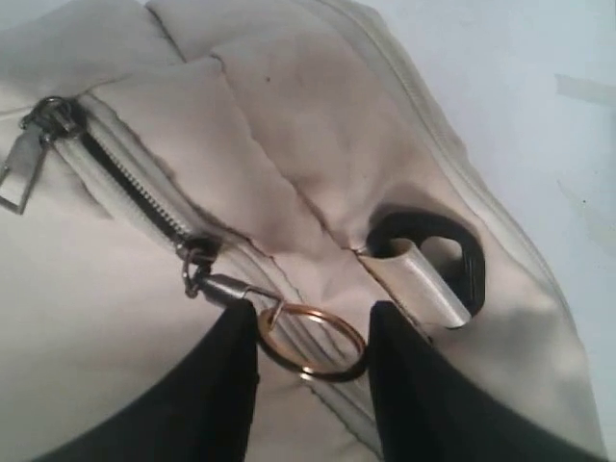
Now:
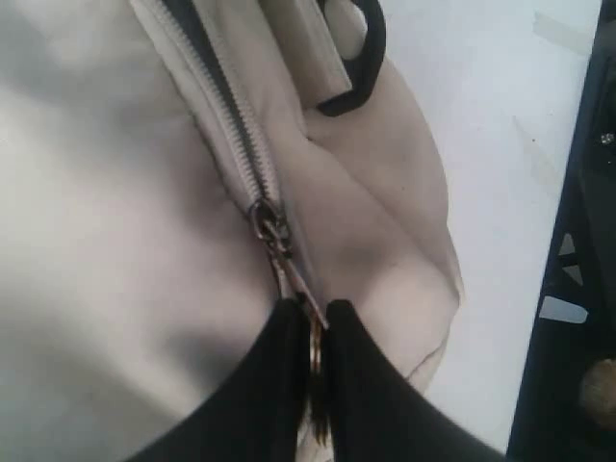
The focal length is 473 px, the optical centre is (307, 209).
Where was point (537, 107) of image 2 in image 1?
[574, 168]
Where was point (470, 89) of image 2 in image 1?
[502, 162]
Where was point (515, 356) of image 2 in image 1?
out of view
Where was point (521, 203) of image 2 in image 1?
[582, 271]
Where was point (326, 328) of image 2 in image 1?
on the gripper
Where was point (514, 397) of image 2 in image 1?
out of view
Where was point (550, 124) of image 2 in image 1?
[592, 183]
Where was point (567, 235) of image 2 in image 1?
out of view
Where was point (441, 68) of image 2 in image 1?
[468, 148]
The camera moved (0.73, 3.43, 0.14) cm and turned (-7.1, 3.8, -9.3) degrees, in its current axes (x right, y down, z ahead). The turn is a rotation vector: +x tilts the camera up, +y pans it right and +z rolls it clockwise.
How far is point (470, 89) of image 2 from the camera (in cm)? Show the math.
In image 1: (502, 162)
Lens distortion: small
Without the rotation = (502, 162) rotated by (7.1, -3.8, 9.3) degrees = (479, 134)
Disparity in y = 134 − 89 = 45 px
Pixels from centre = 134 − 209 = -75 px
Depth = (focal length × move down − pixels from centre × move ahead) ÷ disparity = (473 × 3.43 − (-75) × 0.14) ÷ 45 = (1622.39 − (-10.5)) ÷ 45 = 1632.89 ÷ 45 = 36.3 cm
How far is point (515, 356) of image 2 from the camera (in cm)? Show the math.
In image 1: out of view, so can't triangulate
Depth ≈ 33.1 cm
